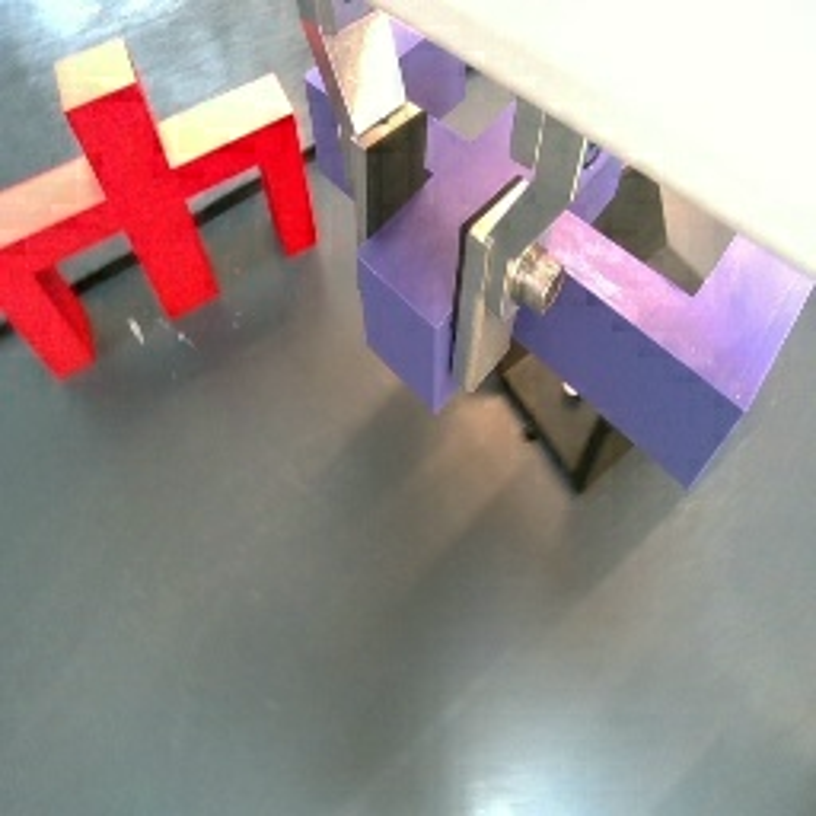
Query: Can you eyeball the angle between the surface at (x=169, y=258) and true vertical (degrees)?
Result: 0 deg
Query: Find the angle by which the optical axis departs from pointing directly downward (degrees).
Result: 32 deg
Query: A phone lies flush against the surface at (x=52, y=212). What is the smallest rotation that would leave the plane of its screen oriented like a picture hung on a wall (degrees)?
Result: 86 deg
